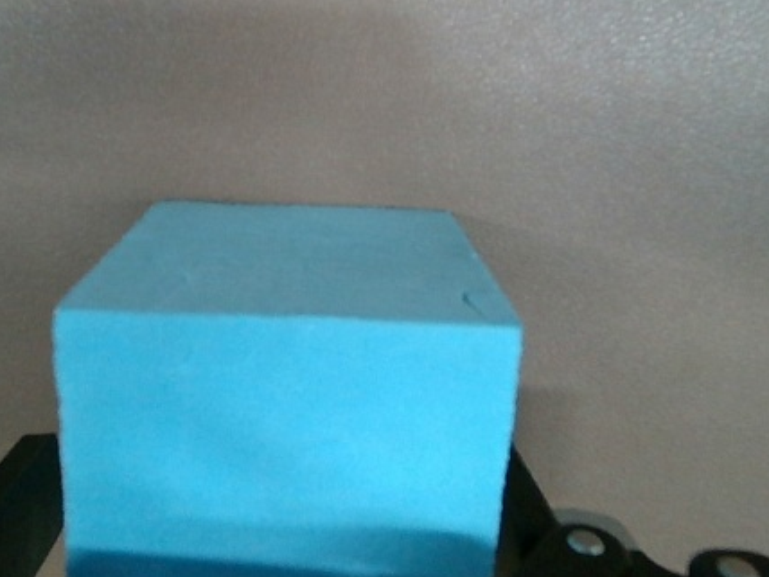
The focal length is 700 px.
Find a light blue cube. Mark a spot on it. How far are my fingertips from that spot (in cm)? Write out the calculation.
Where the fingertips would meet: pixel (267, 439), depth ≈ 16.4 cm
Light blue cube: pixel (286, 380), depth ≈ 9.1 cm
Forward = object depth - fingertip depth = 9.1 - 16.4 = -7.3 cm
Right of the fingertips ≈ 0.7 cm
Down from the fingertips ≈ -3.4 cm
Total distance = √(forward² + right² + down²) = √((-7.3)² + 0.7² + (-3.4)²) = 8.1 cm
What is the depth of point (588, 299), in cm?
14.8
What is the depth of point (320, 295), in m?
0.097
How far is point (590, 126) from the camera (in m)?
0.140
